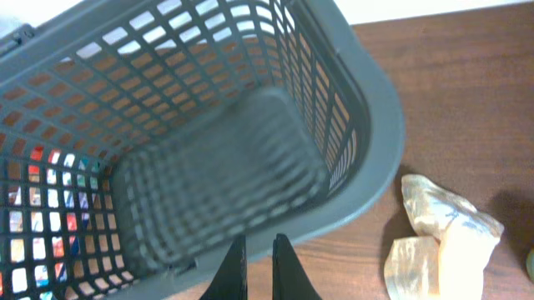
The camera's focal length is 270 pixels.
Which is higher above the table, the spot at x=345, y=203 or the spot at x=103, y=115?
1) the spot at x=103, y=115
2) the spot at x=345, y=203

2)

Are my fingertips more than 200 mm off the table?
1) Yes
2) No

1)

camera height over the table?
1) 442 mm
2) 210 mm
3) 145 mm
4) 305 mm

1)

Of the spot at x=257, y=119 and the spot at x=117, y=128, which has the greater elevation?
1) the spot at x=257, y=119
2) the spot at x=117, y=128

2)

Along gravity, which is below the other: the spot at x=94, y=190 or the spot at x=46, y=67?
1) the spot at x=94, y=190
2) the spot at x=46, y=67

1)

